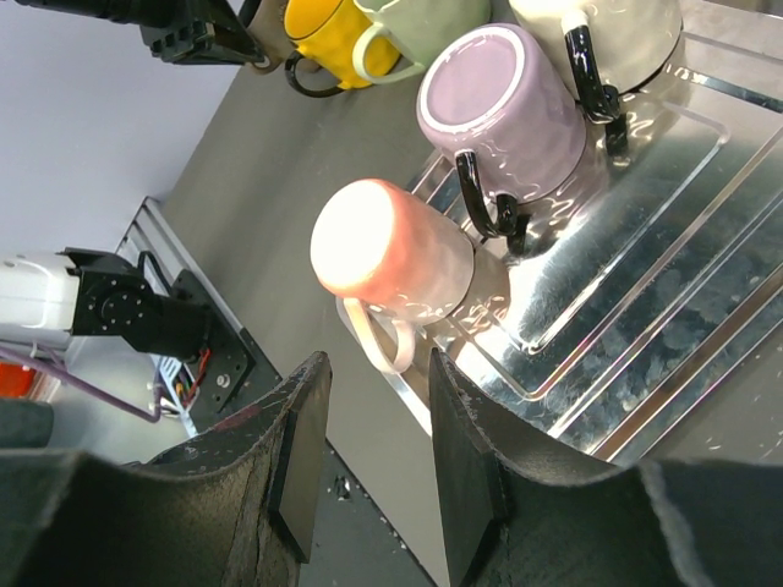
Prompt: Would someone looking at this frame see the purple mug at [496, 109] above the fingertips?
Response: Yes.

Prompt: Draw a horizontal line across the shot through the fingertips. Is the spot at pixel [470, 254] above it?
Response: Yes.

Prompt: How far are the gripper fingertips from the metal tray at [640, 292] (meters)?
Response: The metal tray at [640, 292] sits 0.203 m from the gripper's fingertips.

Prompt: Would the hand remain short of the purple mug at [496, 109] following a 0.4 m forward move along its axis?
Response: No

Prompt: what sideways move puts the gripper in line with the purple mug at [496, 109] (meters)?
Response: Taken left-right from the claw, the purple mug at [496, 109] is located 0.063 m to the right.

